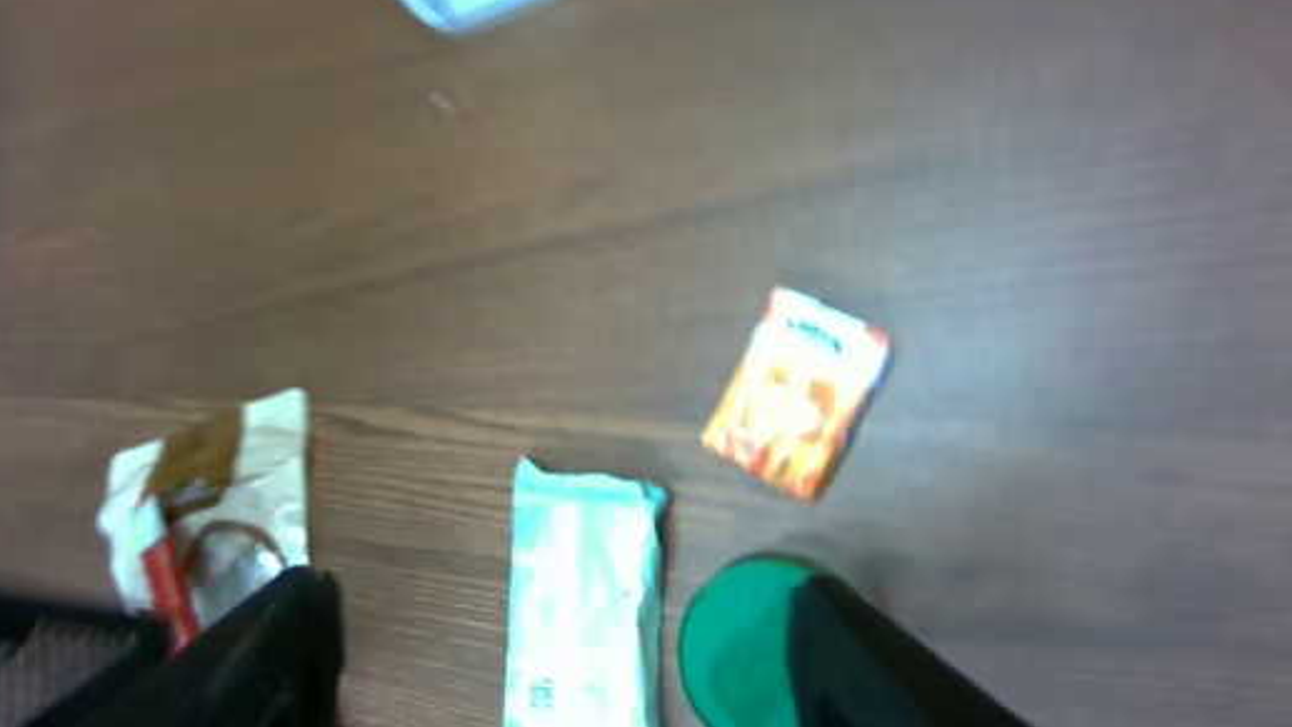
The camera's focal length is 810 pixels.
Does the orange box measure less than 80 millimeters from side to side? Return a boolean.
True
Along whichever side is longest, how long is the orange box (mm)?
Approx. 76 millimeters.
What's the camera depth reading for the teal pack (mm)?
Approx. 356 millimeters.
